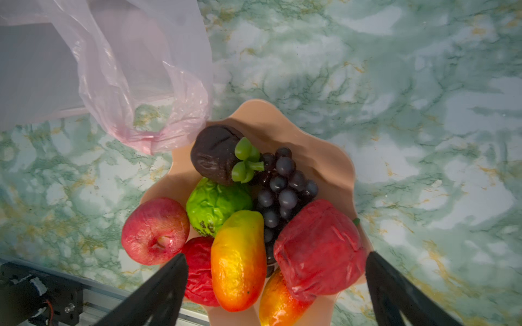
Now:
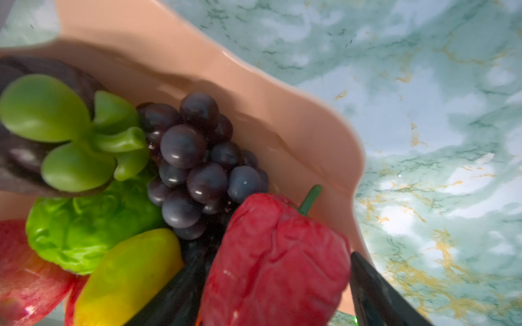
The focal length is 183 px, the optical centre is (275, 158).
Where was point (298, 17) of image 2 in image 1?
[317, 112]
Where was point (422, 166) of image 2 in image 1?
[399, 189]
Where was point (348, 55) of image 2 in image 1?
[343, 128]
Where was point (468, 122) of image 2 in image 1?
[418, 161]
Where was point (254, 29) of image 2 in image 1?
[295, 118]
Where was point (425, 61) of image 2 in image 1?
[383, 130]
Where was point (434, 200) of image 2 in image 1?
[414, 214]
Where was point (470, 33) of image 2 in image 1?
[402, 117]
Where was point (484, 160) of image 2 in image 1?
[437, 185]
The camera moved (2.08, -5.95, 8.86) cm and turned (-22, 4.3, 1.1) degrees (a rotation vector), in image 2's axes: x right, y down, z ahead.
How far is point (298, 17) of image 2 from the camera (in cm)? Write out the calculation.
Match in image 1: (317, 112)
Lens distortion: small, but non-square pixels can throw off triangulation
Depth by eye ≈ 10.9 cm
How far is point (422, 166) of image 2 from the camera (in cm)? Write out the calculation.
Match in image 1: (399, 189)
Lens distortion: small
Corrected for the turn = (399, 189) rotated by (22, -4.3, -1.1) degrees = (381, 116)
Disparity in y = 116 − 166 = -50 px
Pixels from centre = 116 − 158 = -42 px
Depth = (focal length × move down − pixels from centre × move ahead) / disparity = (183 × (-5.95) − (-42) × 8.86) / (-50) = (-1088.85 − (-372.12)) / (-50) = -716.73 / (-50) = 14.3 cm
